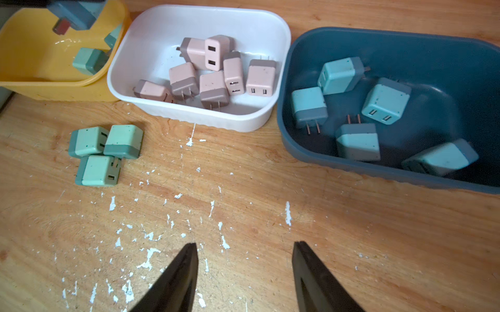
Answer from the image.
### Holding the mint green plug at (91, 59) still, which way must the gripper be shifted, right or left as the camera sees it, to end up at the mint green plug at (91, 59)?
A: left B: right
A

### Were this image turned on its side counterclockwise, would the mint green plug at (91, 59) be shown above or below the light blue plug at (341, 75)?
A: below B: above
A

